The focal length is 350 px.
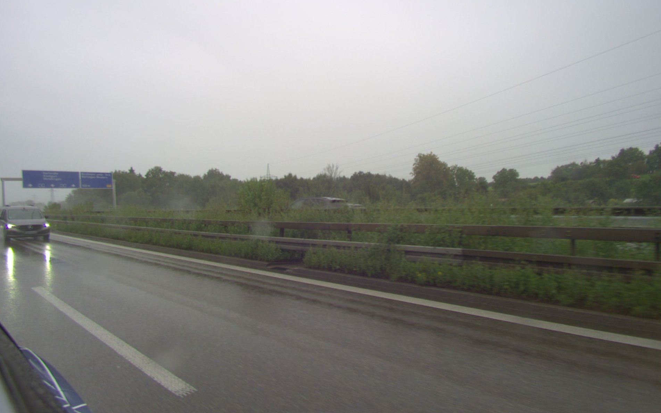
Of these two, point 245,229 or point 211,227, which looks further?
point 211,227

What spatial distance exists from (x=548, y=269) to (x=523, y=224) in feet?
5.77

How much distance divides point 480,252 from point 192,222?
33.4 ft

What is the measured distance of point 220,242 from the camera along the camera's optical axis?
10872 mm

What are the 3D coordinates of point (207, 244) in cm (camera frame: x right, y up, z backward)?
(-397, -119, -1113)

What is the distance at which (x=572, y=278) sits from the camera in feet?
16.6

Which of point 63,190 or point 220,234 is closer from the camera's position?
point 220,234

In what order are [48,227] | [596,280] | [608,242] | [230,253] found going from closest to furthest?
[596,280], [608,242], [230,253], [48,227]

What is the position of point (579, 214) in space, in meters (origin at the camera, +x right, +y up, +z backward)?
(4.77, -0.15, -6.70)

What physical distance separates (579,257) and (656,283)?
2.80ft

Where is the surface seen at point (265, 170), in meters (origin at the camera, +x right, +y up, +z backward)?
(-2.45, 1.30, -12.93)

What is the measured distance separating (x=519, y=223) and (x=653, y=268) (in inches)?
96.1

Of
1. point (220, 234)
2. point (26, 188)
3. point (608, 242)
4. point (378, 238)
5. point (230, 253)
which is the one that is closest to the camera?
point (608, 242)

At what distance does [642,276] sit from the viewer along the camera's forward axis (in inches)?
180

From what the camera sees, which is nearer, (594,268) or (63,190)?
(594,268)

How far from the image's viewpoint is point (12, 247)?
18.9 metres

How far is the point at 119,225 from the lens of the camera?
17.8 meters

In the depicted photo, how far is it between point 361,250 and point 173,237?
864 centimetres

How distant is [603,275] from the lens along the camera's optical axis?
4.89m

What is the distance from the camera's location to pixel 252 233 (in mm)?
10858

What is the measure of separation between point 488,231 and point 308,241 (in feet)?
13.7

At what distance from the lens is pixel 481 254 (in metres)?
6.00

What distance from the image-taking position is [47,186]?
244ft
